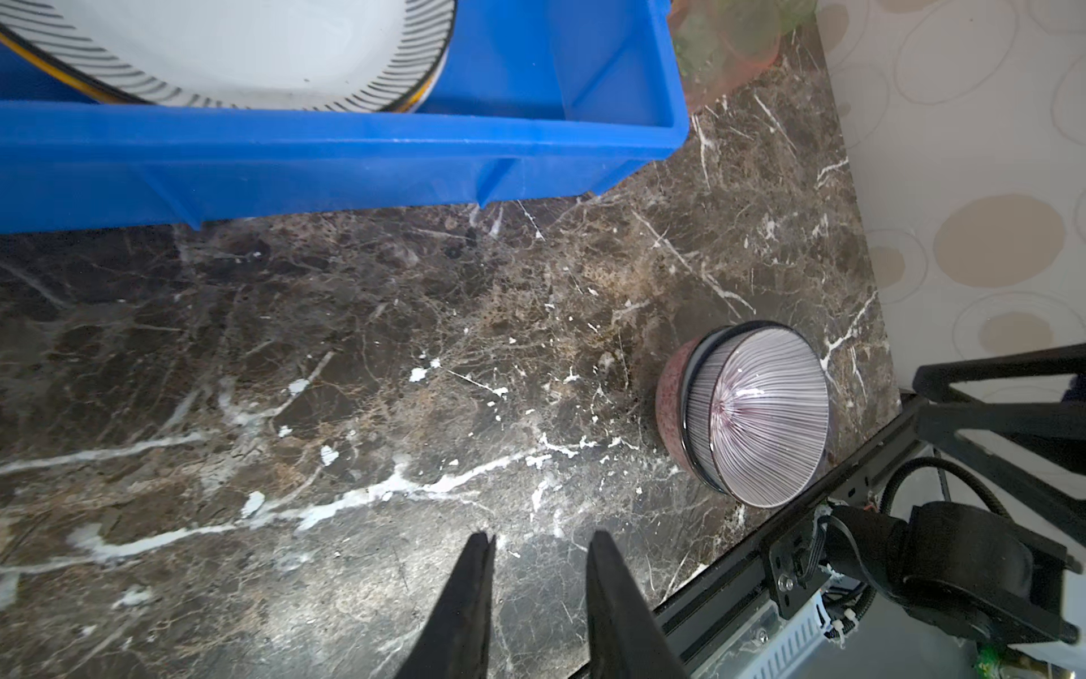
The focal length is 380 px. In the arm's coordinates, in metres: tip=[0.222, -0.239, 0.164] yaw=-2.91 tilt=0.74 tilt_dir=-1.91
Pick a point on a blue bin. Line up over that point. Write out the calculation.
Blue bin: at (552, 107)
Going straight down, the gripper lands at: (418, 463)
Gap right in the image: about 0.088 m
Gap up in the image: about 0.244 m
Image right, in the arm's axes = (cos(yaw), sin(yaw)) = (cos(-2.91), sin(-2.91)) = (-0.973, -0.230)
Image up, in the arm's axes = (-sin(yaw), cos(yaw)) = (0.230, -0.973)
Move = gap right * image right + gap up * image up = 0.088 * (-0.973, -0.230) + 0.244 * (0.230, -0.973) = (-0.030, -0.258) m
Goal = tip + move = (0.222, -0.239) + (-0.030, -0.258) = (0.192, -0.497) m
Length of the move = sqrt((-0.030)^2 + (-0.258)^2) = 0.260 m
Lined up before moving (within 0.02 m)? 0.260 >= 0.02, so no
